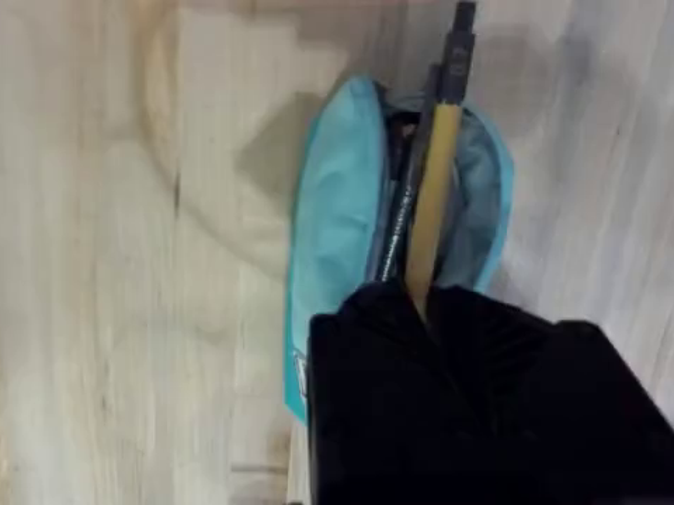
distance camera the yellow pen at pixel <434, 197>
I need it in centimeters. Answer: 18.7 centimeters.
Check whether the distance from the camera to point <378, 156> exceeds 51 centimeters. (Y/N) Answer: N.
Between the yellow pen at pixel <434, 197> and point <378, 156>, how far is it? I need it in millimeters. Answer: 64 millimeters.
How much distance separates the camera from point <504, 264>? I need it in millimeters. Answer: 350 millimeters.
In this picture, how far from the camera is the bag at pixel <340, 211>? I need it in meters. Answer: 0.263 meters.
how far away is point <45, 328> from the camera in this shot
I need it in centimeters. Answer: 36.4 centimeters.
